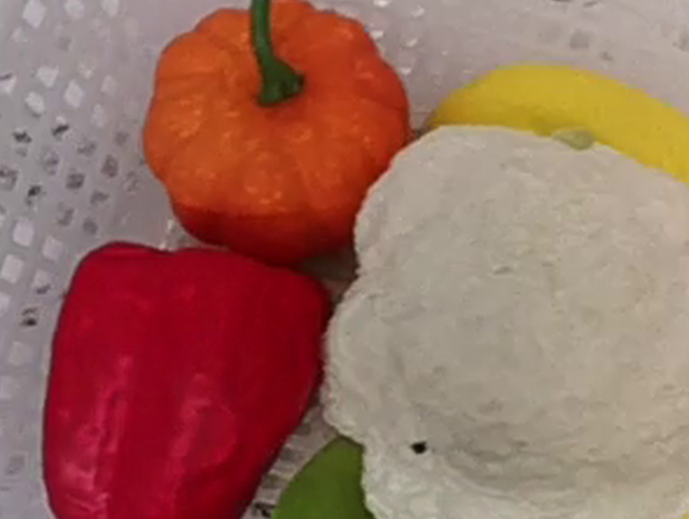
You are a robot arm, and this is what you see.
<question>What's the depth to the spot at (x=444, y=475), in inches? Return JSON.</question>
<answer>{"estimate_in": 6.8}</answer>
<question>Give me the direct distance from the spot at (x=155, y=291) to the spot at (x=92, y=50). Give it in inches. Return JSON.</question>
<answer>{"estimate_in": 3.0}</answer>
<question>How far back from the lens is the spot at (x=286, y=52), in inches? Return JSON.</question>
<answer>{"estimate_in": 8.8}</answer>
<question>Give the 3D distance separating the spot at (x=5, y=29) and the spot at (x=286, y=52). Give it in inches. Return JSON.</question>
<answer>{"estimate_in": 3.1}</answer>
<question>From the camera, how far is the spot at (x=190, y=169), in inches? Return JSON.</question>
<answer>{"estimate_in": 8.4}</answer>
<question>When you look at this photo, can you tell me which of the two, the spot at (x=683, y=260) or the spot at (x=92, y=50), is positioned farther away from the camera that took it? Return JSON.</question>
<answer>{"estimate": "spot at (x=92, y=50)"}</answer>
